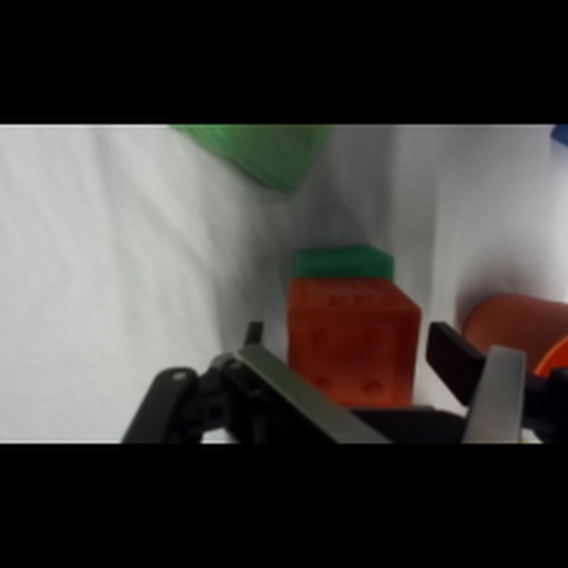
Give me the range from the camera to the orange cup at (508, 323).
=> Close to 19.6 cm.
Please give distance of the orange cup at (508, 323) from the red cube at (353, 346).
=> It comes to 13.4 cm.
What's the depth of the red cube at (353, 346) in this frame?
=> About 12.6 cm from the camera.
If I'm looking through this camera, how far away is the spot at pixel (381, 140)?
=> 20.6 cm.
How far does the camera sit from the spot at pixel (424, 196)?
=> Roughly 21.5 cm from the viewpoint.
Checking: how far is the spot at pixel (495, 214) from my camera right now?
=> The depth is 21.8 cm.
